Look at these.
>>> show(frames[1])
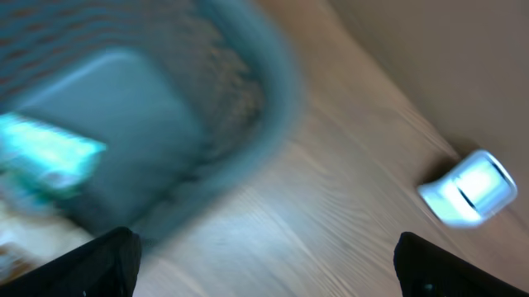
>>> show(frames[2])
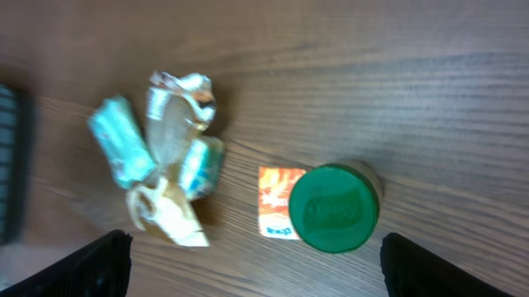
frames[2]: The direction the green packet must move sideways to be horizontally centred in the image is right.
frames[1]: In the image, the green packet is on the left.
